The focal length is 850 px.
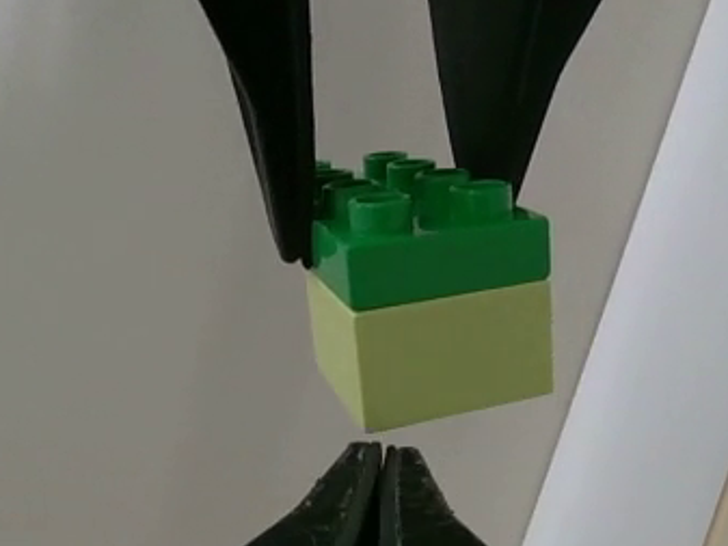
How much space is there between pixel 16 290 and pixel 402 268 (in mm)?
509

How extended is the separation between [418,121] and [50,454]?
345 millimetres

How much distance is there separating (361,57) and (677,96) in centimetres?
23.8

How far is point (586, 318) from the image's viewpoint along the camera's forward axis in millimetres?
644

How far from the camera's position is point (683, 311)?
1.785 ft

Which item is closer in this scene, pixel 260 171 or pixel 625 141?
pixel 260 171

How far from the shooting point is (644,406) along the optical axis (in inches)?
21.69

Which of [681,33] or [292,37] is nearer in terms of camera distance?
[292,37]

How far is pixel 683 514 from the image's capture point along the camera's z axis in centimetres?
48.0

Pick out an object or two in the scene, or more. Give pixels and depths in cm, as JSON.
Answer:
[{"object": "green brick", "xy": [426, 240], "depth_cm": 12.1}, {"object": "pale brick", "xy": [437, 355], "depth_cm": 12.4}]

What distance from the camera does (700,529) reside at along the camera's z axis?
461 millimetres

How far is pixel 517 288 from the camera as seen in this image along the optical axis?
0.413 feet

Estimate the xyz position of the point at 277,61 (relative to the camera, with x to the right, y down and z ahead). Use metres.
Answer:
(-0.012, -0.028, 0.119)

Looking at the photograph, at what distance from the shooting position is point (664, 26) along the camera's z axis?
0.628m

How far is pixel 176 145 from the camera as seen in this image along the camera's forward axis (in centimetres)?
57.9

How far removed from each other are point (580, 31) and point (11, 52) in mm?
505

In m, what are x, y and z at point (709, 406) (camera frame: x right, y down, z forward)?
(0.206, 0.079, 0.487)

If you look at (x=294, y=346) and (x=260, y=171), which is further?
(x=294, y=346)
